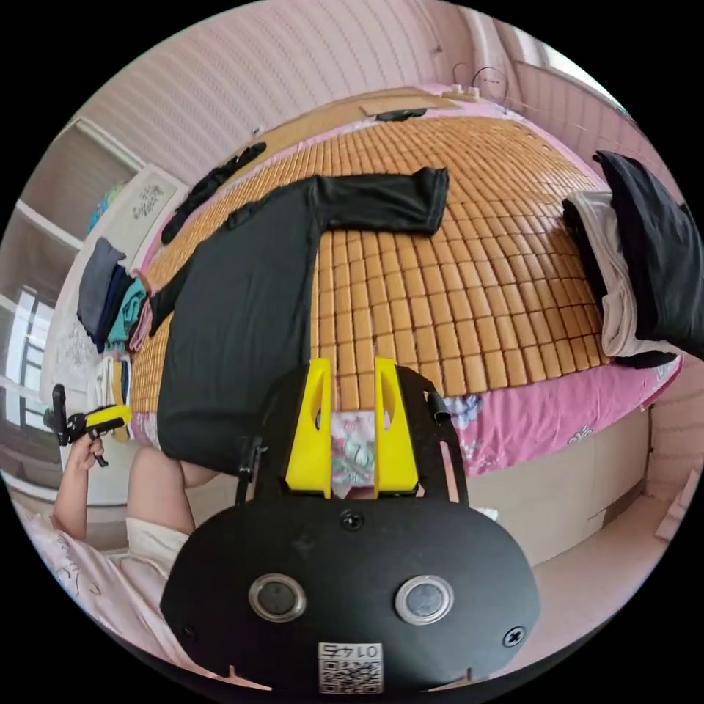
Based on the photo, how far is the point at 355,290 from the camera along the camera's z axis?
29.4 centimetres

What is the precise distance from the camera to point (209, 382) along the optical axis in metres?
0.345

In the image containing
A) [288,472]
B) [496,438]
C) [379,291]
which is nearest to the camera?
[288,472]

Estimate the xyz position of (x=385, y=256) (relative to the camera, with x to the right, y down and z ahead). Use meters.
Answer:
(0.048, -0.157, 0.291)

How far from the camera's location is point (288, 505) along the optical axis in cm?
4.6

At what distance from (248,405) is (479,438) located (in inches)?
13.11

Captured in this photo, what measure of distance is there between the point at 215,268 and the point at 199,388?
0.322 metres

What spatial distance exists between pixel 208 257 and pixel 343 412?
0.605 metres

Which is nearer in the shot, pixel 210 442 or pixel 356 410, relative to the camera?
pixel 356 410

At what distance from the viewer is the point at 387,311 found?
0.893 feet

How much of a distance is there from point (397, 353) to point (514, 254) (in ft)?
0.778

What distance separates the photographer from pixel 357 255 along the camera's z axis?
1.009 feet

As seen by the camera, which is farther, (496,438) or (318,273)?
(318,273)

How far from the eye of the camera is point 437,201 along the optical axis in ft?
0.906

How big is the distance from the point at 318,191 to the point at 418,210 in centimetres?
26.2

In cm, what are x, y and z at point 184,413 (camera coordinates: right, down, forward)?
(-38.5, 12.5, 36.3)

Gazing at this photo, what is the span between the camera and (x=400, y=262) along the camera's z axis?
0.281 m

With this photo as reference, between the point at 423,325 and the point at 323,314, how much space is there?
145 millimetres

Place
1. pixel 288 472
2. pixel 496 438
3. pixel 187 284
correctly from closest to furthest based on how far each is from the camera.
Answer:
1. pixel 288 472
2. pixel 496 438
3. pixel 187 284

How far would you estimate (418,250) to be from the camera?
0.276m

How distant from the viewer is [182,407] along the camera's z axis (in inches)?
14.44

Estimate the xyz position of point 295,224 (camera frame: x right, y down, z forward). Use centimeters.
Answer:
(-12.5, -28.6, 37.7)

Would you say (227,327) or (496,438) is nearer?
(496,438)
